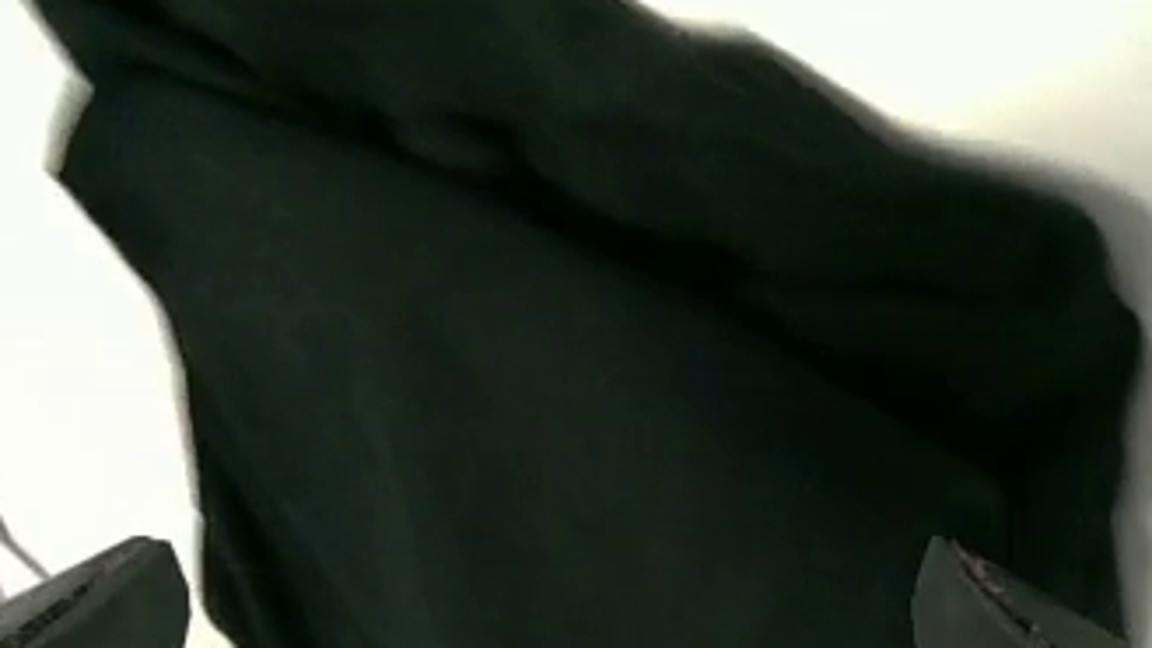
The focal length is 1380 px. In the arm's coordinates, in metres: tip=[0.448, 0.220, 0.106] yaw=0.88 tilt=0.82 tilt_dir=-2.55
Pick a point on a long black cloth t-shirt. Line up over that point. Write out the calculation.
Long black cloth t-shirt: at (611, 362)
Spot straight below the gripper: (956, 297)
Offset right in the picture ≈ -0.051 m
Offset up in the picture ≈ -0.031 m
Picture right, in the arm's axes = (cos(yaw), sin(yaw)) = (cos(0.88), sin(0.88)) = (0.637, 0.771)
Picture up, in the arm's axes = (-sin(yaw), cos(yaw)) = (-0.771, 0.637)
Move = offset right * picture right + offset up * picture up = -0.051 * (0.637, 0.771) + (-0.031) * (-0.771, 0.637) = (-0.009, -0.059) m
Target = tip + move = (0.448, 0.220) + (-0.009, -0.059) = (0.439, 0.161) m
Length of the move = sqrt((-0.009)^2 + (-0.059)^2) = 0.060 m
Lined up already (within 0.02 m)? 0.060 >= 0.02, so no
